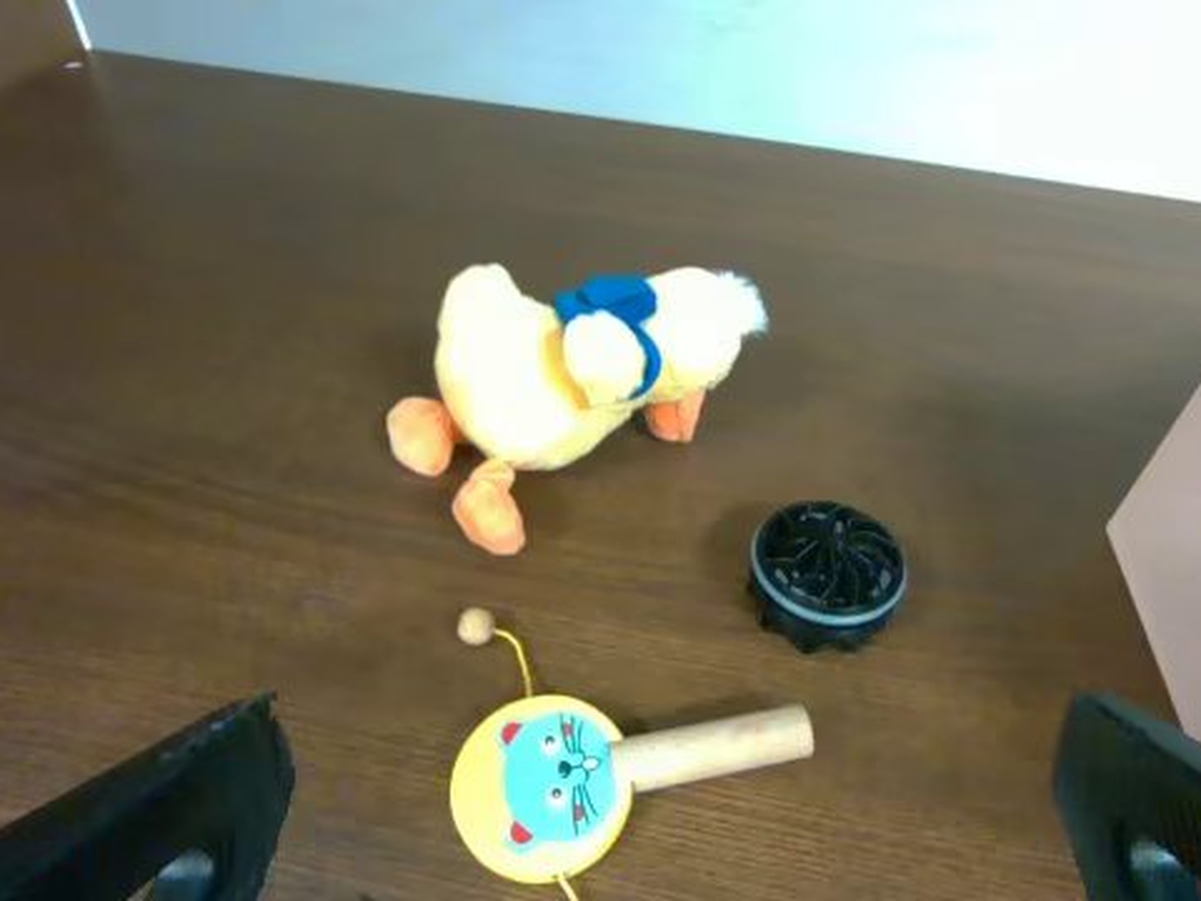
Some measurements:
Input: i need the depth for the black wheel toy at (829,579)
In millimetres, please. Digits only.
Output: 266
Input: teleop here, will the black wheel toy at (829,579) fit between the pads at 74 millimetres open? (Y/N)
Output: Y.
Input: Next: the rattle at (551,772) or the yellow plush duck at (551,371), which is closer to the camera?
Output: rattle
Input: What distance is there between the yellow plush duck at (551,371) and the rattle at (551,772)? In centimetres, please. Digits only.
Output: 13
